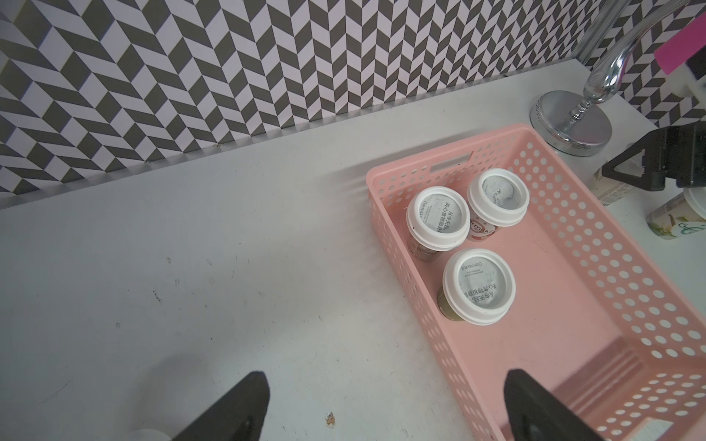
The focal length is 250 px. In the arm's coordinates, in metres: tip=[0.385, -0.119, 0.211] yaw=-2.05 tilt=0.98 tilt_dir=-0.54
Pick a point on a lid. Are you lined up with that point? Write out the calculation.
Lid: at (437, 210)
Where the gripper would land, going straight down: (355, 379)
Error right in the image ≈ 0.088 m
Error up in the image ≈ 0.160 m
Image right, in the arm's axes = (cos(yaw), sin(yaw)) = (cos(-2.05), sin(-2.05)) = (-0.461, -0.887)
Image up, in the arm's axes = (-sin(yaw), cos(yaw)) = (0.887, -0.461)
Move = error right · image right + error up · image up = 0.088 · (-0.461, -0.887) + 0.160 · (0.887, -0.461) = (0.101, -0.152) m
Goal = tip + move = (0.385, -0.119) + (0.101, -0.152) = (0.486, -0.271) m
Distance to move = √(0.101² + (-0.152)²) = 0.182 m
Lined up (within 0.02 m)? 0.182 ≥ 0.02, so no
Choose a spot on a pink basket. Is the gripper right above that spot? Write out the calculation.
Pink basket: at (601, 328)
Where the gripper would land, going straight down: (355, 379)
Error right in the image ≈ 0.314 m
Error up in the image ≈ 0.054 m
Image right, in the arm's axes = (cos(yaw), sin(yaw)) = (cos(-2.05), sin(-2.05)) = (-0.461, -0.887)
Image up, in the arm's axes = (-sin(yaw), cos(yaw)) = (0.887, -0.461)
Move = error right · image right + error up · image up = 0.314 · (-0.461, -0.887) + 0.054 · (0.887, -0.461) = (-0.097, -0.303) m
Goal = tip + move = (0.385, -0.119) + (-0.097, -0.303) = (0.288, -0.422) m
Distance to move = √((-0.097)² + (-0.303)²) = 0.318 m
Lined up (within 0.02 m)? 0.318 ≥ 0.02, so no
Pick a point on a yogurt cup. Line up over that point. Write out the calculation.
Yogurt cup: at (498, 193)
Where the gripper would land, going straight down: (355, 379)
Error right in the image ≈ 0.172 m
Error up in the image ≈ 0.192 m
Image right, in the arm's axes = (cos(yaw), sin(yaw)) = (cos(-2.05), sin(-2.05)) = (-0.461, -0.887)
Image up, in the arm's axes = (-sin(yaw), cos(yaw)) = (0.887, -0.461)
Move = error right · image right + error up · image up = 0.172 · (-0.461, -0.887) + 0.192 · (0.887, -0.461) = (0.091, -0.241) m
Goal = tip + move = (0.385, -0.119) + (0.091, -0.241) = (0.476, -0.360) m
Distance to move = √(0.091² + (-0.241)²) = 0.258 m
Lined up to begin with (within 0.02 m)? 0.258 ≥ 0.02, so no
